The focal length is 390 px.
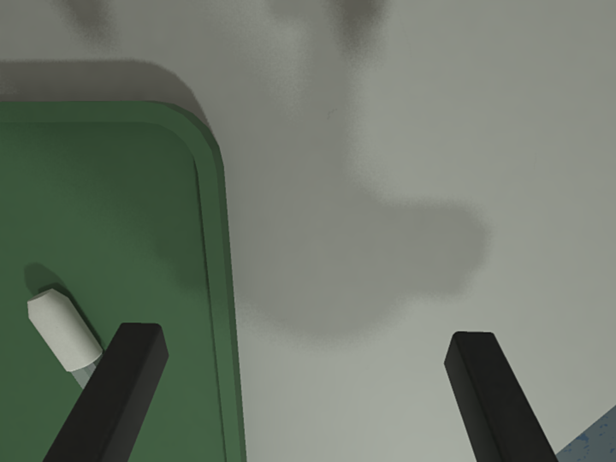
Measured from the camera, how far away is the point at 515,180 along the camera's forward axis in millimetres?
142

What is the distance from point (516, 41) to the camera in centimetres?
12.7

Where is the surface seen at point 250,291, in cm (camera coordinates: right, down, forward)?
(-2.4, 2.5, 16.1)

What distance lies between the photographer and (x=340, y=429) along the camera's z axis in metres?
0.18

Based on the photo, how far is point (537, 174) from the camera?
141mm

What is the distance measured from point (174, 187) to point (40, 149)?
5.0 cm

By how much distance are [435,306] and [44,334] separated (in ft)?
0.52

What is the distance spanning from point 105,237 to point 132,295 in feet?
0.09

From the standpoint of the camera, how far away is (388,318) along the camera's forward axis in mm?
163

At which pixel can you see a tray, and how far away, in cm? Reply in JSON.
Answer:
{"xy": [118, 266], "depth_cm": 15.7}

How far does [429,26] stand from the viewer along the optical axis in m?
0.13

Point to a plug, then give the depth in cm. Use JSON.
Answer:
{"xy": [65, 334], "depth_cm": 15.5}

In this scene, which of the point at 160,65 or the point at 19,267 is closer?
the point at 160,65

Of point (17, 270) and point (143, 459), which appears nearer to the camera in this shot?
point (17, 270)

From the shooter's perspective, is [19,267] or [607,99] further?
[19,267]

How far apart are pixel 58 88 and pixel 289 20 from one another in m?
0.09

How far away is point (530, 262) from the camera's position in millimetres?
152

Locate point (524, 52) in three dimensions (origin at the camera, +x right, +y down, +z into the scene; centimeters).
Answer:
(7.1, -5.9, 12.8)

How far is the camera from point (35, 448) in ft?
0.63
